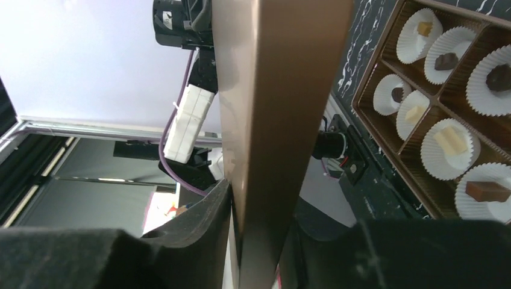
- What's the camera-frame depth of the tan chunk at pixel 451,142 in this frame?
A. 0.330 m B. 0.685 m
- A.
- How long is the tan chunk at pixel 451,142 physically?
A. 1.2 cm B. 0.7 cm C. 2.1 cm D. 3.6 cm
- D.
